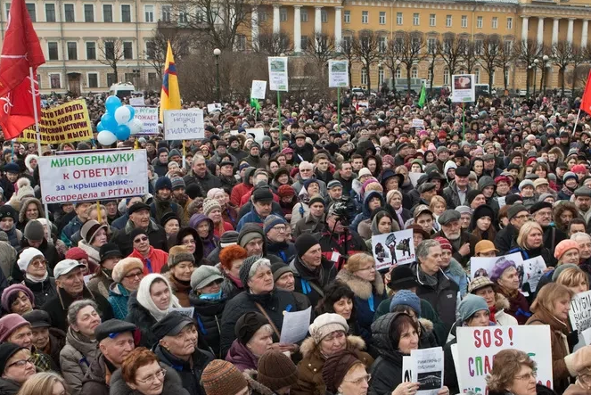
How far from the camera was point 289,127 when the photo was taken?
975 inches

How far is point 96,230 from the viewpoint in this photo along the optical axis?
7517 mm

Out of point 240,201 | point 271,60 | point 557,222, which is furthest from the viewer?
point 271,60

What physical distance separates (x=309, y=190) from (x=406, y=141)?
8868 millimetres

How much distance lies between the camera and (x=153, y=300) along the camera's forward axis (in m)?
5.32

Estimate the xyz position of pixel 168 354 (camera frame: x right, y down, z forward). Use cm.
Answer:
(-85, 105, 458)

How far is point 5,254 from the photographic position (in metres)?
7.91

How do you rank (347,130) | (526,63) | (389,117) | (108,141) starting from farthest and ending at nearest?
1. (526,63)
2. (389,117)
3. (347,130)
4. (108,141)

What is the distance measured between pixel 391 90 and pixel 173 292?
63106 mm

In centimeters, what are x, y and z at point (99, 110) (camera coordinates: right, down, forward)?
(-1188, -527, 4234)

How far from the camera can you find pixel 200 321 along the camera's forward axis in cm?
565

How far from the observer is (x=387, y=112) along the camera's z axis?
3577cm

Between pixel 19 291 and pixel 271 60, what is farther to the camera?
pixel 271 60

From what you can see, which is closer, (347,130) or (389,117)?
(347,130)

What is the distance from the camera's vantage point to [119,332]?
4.50 metres

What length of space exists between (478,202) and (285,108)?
92.0ft

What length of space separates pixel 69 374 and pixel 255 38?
63.4m

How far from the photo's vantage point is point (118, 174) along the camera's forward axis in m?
8.44

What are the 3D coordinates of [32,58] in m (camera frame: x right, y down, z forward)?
(-3.41, -1.80, 9.12)

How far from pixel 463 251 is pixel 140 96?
4189cm

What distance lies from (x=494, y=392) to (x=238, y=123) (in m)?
21.6

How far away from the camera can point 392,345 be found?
4.50 m

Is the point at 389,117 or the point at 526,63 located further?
the point at 526,63
